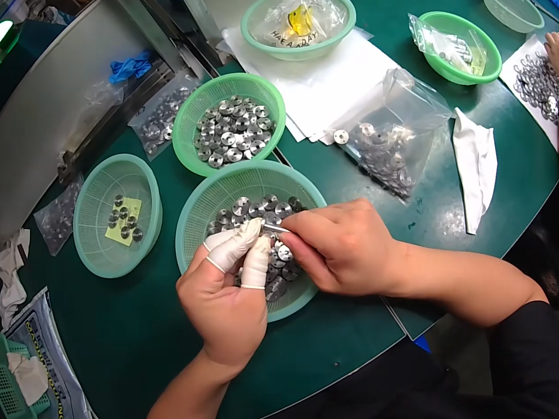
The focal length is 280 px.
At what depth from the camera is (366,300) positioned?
346 millimetres

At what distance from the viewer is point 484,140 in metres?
0.326

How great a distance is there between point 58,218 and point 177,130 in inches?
13.05

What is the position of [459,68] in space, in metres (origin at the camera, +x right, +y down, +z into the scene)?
(0.310, -0.240, 0.347)

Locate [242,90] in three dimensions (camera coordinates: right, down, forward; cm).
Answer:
(-5.8, -18.5, 39.6)

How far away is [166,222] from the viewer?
1.294ft

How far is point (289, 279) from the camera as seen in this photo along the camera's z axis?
34.2 centimetres

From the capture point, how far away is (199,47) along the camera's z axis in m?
0.472

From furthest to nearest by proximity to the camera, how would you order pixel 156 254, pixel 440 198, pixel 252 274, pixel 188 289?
pixel 156 254, pixel 440 198, pixel 252 274, pixel 188 289

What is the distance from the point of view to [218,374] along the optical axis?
0.225 meters

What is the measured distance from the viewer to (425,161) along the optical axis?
35.0 cm

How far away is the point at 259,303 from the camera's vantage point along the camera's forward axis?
0.737 feet

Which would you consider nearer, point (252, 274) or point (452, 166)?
point (252, 274)

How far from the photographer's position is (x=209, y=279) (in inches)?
8.22

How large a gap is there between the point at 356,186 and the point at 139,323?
0.408 meters

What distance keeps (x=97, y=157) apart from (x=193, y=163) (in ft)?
0.814

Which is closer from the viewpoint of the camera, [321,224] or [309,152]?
[321,224]

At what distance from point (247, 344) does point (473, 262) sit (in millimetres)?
253

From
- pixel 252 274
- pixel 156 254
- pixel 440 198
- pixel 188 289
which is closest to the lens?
pixel 188 289

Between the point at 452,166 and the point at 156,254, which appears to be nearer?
the point at 452,166

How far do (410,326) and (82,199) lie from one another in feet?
1.765

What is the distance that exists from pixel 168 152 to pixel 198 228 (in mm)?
160

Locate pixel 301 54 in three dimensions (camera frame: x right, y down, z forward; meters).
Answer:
(0.036, -0.239, 0.376)
